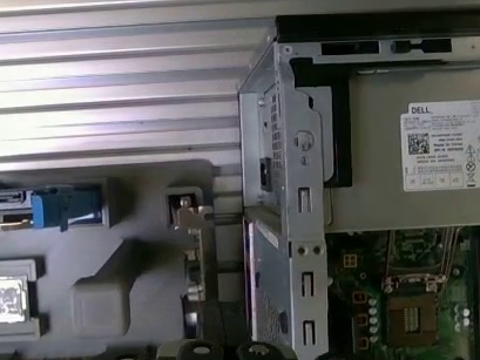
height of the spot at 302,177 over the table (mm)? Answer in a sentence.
It's 167 mm up.
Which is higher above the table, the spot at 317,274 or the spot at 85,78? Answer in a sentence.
The spot at 317,274 is higher.
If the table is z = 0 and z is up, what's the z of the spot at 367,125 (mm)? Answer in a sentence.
It's 153 mm up.
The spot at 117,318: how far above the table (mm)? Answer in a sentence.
It's 140 mm up.
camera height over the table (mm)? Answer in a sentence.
It's 376 mm up.
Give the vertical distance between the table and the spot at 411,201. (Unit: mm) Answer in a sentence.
It's 151 mm up.
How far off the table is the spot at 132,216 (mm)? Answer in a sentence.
Its height is 0 mm.
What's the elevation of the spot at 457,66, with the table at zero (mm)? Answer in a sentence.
Its height is 155 mm.
